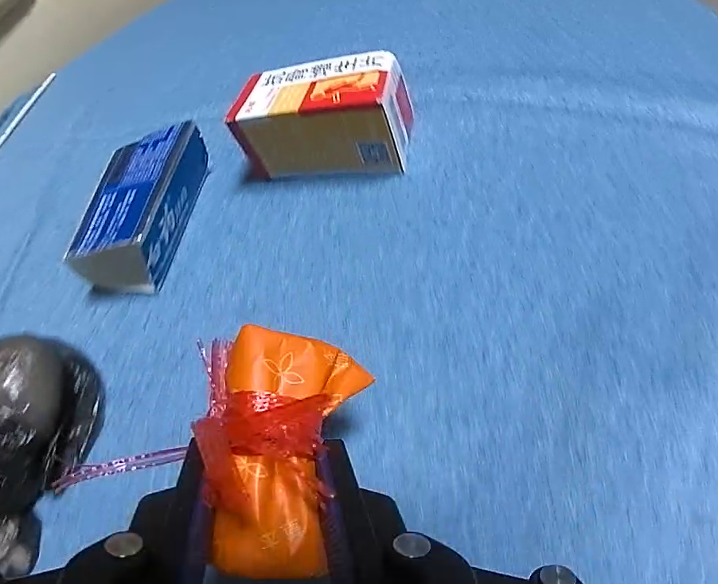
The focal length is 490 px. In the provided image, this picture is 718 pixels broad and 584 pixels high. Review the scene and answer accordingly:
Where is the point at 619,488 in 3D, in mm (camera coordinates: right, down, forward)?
(87, 60, 133)

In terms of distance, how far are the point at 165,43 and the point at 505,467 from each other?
20.59 inches

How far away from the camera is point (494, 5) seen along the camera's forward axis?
326mm

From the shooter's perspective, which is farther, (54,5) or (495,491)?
(54,5)

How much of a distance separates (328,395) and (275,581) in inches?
2.86

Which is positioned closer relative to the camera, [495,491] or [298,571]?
[298,571]

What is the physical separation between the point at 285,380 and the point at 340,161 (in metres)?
0.145

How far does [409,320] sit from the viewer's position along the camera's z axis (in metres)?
0.189

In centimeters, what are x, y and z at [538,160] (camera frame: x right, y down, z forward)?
(8.9, -6.3, 22.2)

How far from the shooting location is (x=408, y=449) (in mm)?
159

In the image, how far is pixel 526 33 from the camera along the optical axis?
291mm

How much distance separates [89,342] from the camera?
225mm

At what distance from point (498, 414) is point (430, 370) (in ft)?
0.099

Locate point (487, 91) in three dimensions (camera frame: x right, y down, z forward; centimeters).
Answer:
(7.8, -11.5, 26.1)

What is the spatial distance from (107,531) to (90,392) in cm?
6.6

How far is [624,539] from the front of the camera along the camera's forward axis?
123 millimetres

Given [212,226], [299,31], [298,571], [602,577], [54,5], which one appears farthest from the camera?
[54,5]

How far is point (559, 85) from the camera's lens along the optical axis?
0.824ft

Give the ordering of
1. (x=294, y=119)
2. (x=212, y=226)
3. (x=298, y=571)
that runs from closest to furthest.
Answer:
(x=298, y=571) < (x=294, y=119) < (x=212, y=226)

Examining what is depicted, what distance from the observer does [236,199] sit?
25.8cm

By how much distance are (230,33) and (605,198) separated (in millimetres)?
378

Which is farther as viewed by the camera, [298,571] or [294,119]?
[294,119]

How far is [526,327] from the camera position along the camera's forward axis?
17.5 cm
